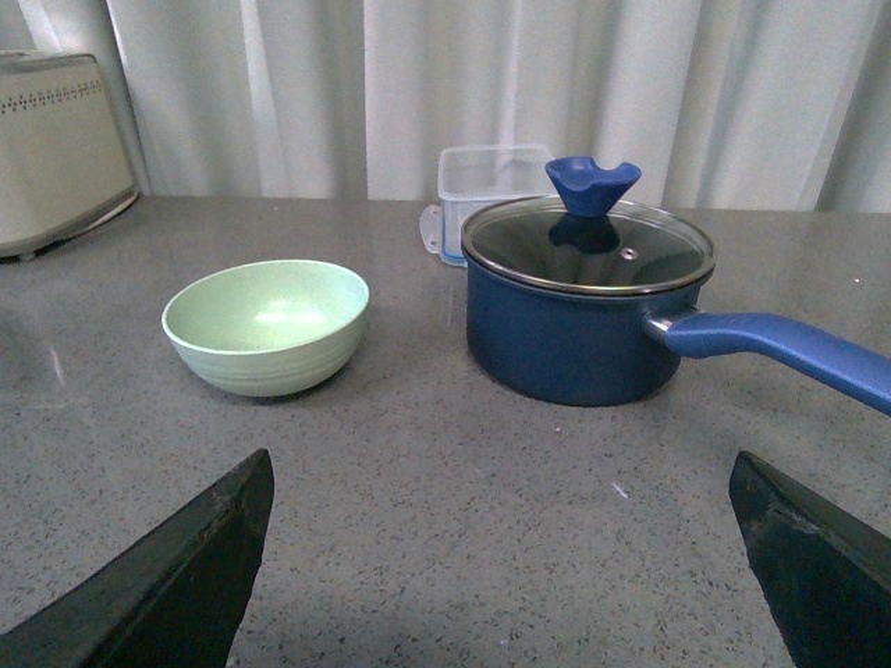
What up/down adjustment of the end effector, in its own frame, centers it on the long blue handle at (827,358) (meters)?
Down: 0.061 meters.
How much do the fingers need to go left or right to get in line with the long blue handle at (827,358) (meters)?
Right: 0.163 meters.
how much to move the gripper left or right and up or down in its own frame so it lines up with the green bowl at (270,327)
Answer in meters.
Left: 0.146 meters, then down: 0.138 meters.
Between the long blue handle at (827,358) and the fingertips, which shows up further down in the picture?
The fingertips.
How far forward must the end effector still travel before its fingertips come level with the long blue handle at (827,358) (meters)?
Approx. 0.135 meters.
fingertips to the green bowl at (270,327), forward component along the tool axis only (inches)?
Approx. 11.9 inches.
